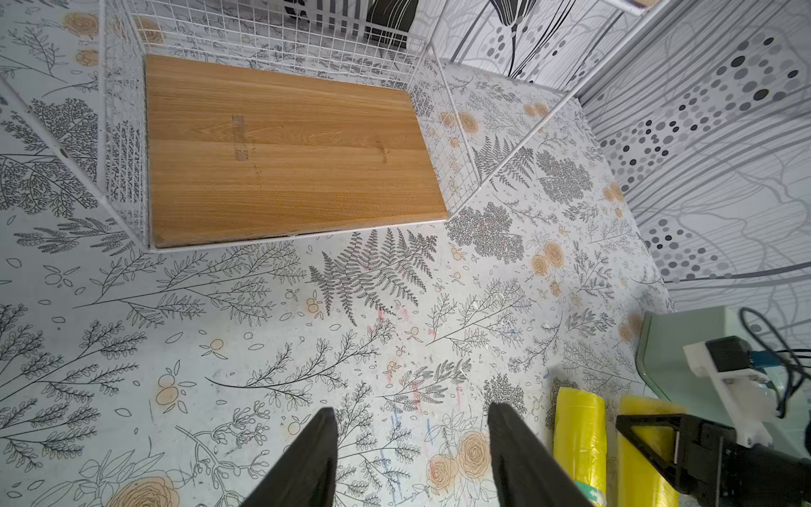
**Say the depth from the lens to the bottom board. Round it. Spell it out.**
thirty centimetres

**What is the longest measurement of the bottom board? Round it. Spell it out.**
twenty-nine centimetres

